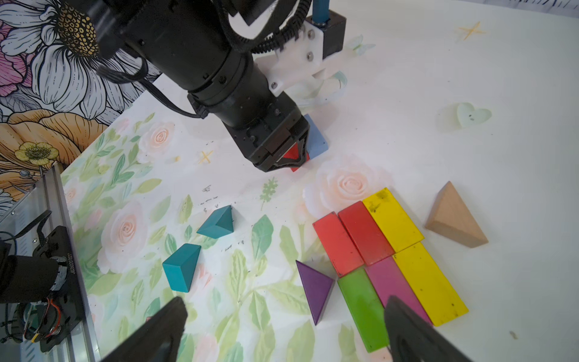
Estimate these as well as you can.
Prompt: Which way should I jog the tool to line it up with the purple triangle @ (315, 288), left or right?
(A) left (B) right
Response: (B)

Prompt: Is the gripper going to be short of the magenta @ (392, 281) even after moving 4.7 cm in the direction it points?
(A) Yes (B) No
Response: (A)

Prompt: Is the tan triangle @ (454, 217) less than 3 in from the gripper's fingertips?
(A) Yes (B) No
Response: (B)

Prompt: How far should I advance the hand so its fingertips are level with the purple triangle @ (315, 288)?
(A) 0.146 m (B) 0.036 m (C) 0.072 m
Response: (C)

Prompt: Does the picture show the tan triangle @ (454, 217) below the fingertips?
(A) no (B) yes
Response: (A)

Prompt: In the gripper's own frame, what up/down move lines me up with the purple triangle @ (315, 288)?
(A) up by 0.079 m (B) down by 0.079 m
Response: (B)

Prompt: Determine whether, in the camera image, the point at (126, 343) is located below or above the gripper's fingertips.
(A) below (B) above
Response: (A)

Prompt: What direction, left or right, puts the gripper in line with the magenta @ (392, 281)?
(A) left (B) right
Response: (B)

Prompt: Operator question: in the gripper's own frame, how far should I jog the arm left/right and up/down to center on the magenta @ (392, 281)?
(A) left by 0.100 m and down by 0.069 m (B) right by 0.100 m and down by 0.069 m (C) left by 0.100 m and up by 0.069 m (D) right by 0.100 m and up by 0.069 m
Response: (B)

